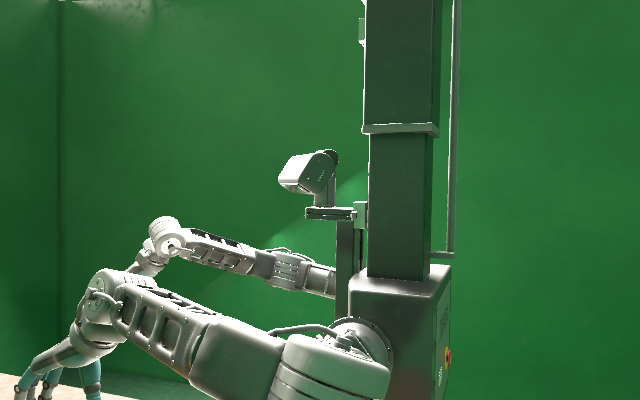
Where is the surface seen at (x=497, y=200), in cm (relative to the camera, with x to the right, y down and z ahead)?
(95.1, 0.3, 258.7)

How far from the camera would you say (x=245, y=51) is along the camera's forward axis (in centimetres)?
303.5

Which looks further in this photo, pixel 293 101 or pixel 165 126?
pixel 165 126

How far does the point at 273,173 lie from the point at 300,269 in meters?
1.76

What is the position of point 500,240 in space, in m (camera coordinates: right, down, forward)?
(0.967, 0.217, 2.588)

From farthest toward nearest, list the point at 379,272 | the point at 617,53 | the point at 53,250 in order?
the point at 53,250, the point at 617,53, the point at 379,272

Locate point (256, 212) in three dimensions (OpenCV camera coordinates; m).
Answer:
(-0.400, 0.079, 3.044)

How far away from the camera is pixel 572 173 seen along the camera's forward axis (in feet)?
8.10

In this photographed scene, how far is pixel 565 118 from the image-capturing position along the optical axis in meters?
2.47

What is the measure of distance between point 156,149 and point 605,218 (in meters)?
2.71

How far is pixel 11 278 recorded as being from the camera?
3.19m

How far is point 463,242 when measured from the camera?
2649mm

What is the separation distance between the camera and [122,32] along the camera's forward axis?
131.06 inches

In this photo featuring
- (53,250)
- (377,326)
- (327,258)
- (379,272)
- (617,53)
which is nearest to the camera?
(377,326)

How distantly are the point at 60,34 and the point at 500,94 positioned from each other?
120.41 inches

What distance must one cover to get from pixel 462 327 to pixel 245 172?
1.58m

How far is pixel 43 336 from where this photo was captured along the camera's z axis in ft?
11.28

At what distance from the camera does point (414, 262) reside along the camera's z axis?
0.89 metres

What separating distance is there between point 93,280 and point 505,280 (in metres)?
2.36

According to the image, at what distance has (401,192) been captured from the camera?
0.90m

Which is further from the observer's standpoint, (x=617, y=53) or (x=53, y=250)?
(x=53, y=250)

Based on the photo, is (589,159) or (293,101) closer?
(589,159)

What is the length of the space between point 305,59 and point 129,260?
183.2 centimetres
